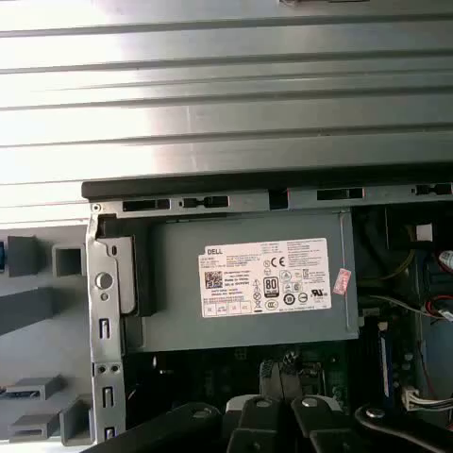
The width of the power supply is 76 millimeters.
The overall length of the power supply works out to 109 millimeters.
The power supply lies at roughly 222 millimeters from the camera.
